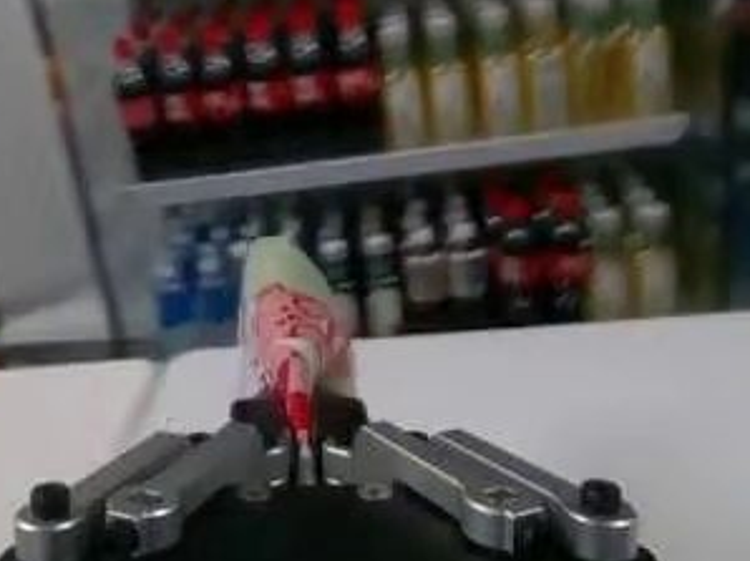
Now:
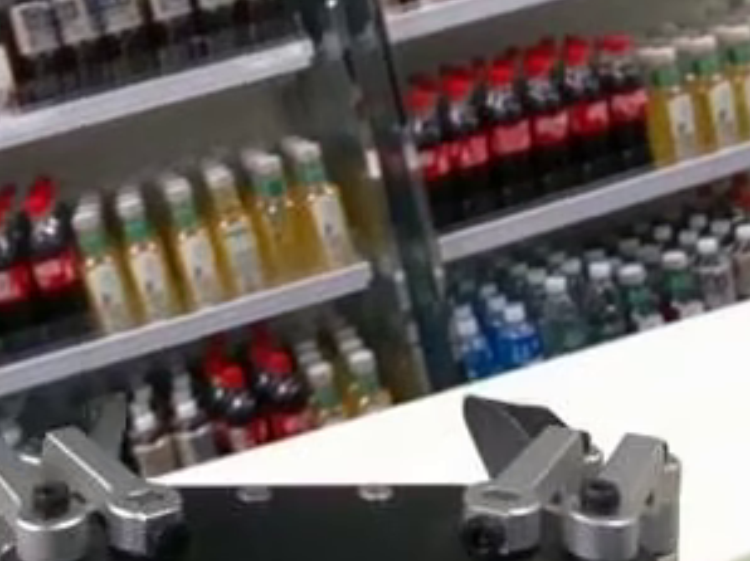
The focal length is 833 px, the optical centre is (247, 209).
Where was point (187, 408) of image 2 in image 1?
[464, 229]
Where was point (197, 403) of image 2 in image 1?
[475, 226]
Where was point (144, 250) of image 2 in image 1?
[448, 72]
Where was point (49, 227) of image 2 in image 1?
[357, 36]
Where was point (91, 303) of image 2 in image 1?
[387, 117]
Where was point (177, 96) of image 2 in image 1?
out of view
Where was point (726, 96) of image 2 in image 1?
out of view
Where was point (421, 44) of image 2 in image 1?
out of view
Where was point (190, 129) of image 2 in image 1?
out of view
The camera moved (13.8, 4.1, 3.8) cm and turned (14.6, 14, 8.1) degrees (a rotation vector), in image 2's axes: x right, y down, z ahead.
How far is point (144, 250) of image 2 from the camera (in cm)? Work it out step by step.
Same point in image 1: (448, 72)
Lens distortion: small
With the camera's turn undone = (448, 72) rotated by (-14.6, -14, -8.1) degrees = (234, 275)
Parallax in x = 234 - 144 = 90 px
Pixels from centre = 234 - 247 = -13 px
Depth = (focal length * move right - pixels from centre * move ahead) / parallax = (833 * 13.8 - (-13) * 3.8) / 90 = (11495.4 - (-49.4)) / 90 = 11544.8 / 90 = 128.3 cm
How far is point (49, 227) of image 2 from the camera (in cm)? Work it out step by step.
Same point in image 1: (357, 36)
Lens distortion: small
With the camera's turn undone = (357, 36) rotated by (-14.6, -14, -8.1) degrees = (142, 252)
Parallax in x = 142 - 49 = 93 px
Pixels from centre = 142 - 247 = -105 px
Depth = (focal length * move right - pixels from centre * move ahead) / parallax = (833 * 13.8 - (-105) * 3.8) / 93 = (11495.4 - (-399)) / 93 = 11894.4 / 93 = 127.9 cm
